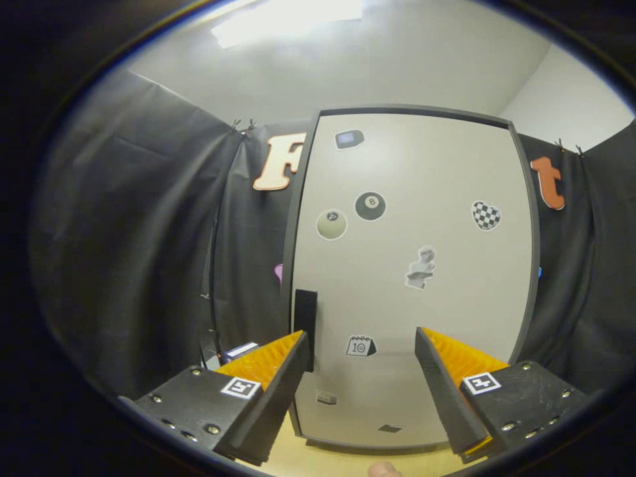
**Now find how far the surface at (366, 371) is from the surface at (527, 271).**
0.282 m

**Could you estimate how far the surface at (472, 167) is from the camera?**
0.236 m

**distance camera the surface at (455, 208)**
0.239 m

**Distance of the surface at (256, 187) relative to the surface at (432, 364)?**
0.852 m

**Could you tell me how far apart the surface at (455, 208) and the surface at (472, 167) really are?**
0.083 m

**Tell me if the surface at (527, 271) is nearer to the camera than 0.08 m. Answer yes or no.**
No

